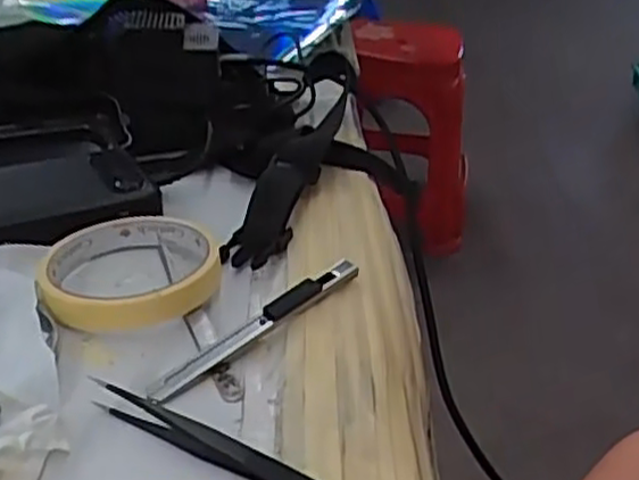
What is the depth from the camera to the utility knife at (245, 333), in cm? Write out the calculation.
Edges: (149, 398), (353, 262)
True size across the line of sight ~ 11.7 cm
Size in pixels = sqrt((353 - 149)**2 + (398 - 262)**2) = 245 px
Focal length ~ 790 px
Distance from the camera = focal length * true size / size in pixels = 790 * 11.7 / 245 = 37.7 cm
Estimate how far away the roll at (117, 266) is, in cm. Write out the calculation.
Edges: (37, 290), (219, 254)
True size across the line of sight ~ 9.4 cm
Size in pixels = sqrt((219 - 37)**2 + (290 - 254)**2) = 186 px
Distance from the camera = focal length * true size / size in pixels = 790 * 9.4 / 186 = 39.9 cm
